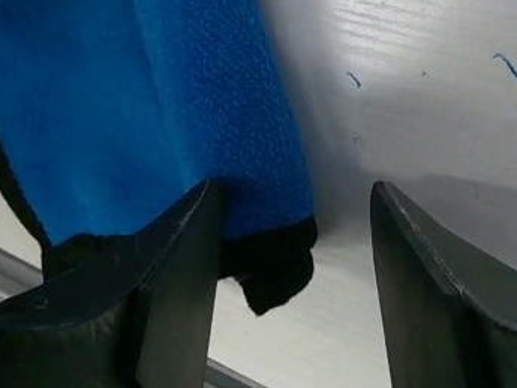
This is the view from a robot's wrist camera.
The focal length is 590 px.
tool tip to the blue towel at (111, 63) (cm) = 7
